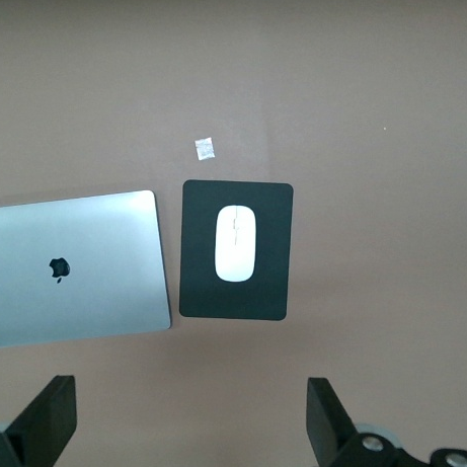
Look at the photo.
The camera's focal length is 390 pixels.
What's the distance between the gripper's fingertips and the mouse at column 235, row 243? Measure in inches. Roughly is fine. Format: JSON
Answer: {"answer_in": 17}
